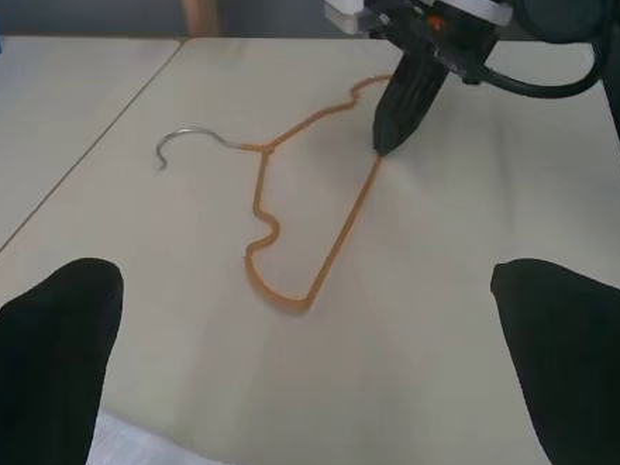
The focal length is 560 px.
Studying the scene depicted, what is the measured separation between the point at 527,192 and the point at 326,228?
0.135m

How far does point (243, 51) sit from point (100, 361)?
21.42 inches

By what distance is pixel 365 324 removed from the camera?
296mm

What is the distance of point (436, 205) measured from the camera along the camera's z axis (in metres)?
0.368

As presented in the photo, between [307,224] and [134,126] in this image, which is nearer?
[307,224]

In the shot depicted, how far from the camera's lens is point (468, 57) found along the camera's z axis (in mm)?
332

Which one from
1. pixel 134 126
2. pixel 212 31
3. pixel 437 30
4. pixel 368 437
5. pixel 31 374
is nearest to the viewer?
pixel 31 374

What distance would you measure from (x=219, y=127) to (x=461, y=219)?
218 mm

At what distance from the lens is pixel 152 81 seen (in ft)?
1.780

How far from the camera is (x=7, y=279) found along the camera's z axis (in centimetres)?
33.7

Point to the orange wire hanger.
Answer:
[341,220]

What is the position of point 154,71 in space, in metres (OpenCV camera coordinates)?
(-0.162, -0.167, 0.563)

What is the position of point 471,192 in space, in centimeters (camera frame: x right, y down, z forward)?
(10.5, -2.6, 37.7)

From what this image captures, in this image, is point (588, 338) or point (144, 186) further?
point (144, 186)

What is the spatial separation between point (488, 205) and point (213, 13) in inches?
16.39

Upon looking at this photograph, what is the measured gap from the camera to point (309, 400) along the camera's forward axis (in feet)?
0.859

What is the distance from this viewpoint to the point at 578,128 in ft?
1.407

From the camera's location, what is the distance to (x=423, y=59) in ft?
1.147
